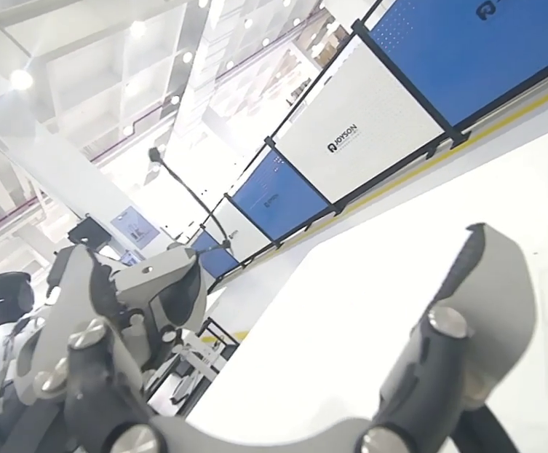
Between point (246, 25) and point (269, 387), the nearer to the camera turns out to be point (269, 387).
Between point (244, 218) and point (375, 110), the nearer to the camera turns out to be point (375, 110).
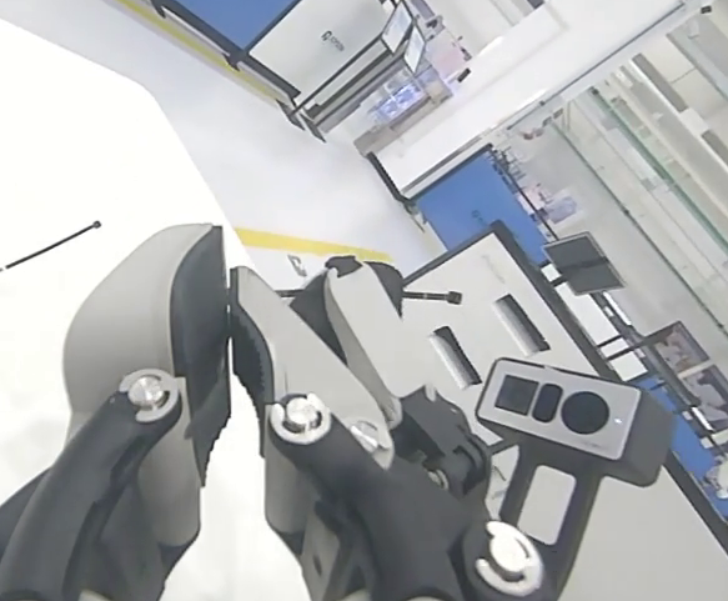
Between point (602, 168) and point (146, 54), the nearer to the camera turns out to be point (146, 54).
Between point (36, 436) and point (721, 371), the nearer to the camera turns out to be point (36, 436).
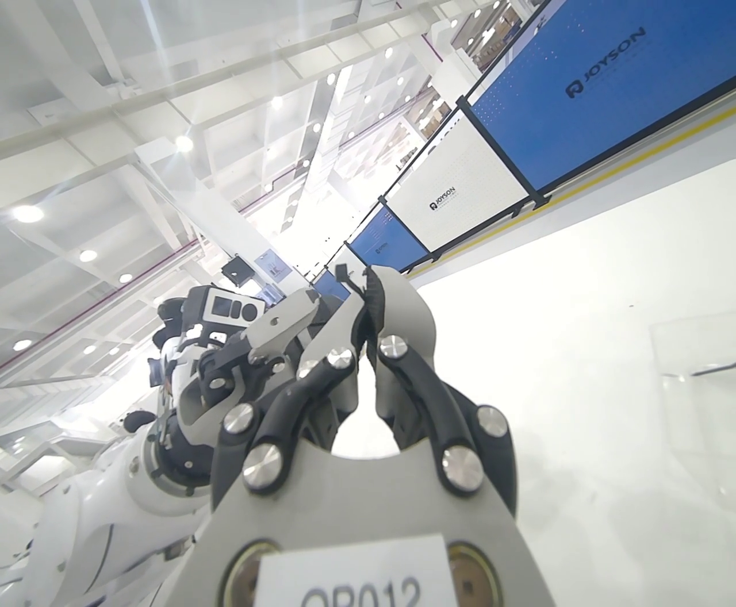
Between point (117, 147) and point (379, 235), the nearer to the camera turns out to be point (379, 235).
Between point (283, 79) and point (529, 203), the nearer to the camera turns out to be point (529, 203).
